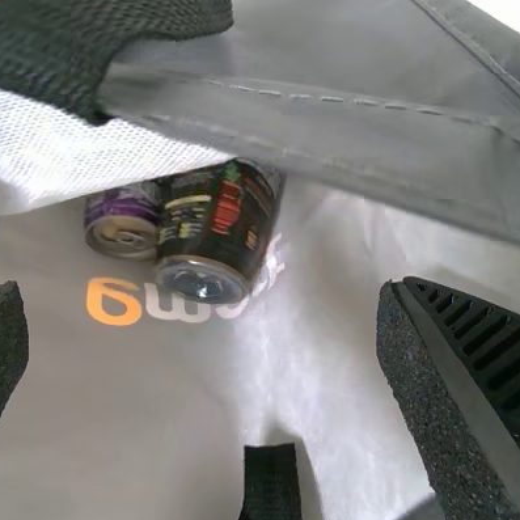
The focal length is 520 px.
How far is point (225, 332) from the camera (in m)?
0.340
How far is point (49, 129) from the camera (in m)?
0.121
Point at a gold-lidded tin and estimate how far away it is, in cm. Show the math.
Pixel: (222, 208)
Endpoints: (160, 219), (269, 239)
Size in pixels = sqrt((269 - 160)**2 + (239 - 219)**2) = 111 px
Physical size ~ 7.2 cm
Depth = focal length * physical size / size in pixels = 520 * 7.2 / 111 = 33.7 cm
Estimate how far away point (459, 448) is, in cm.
7.5
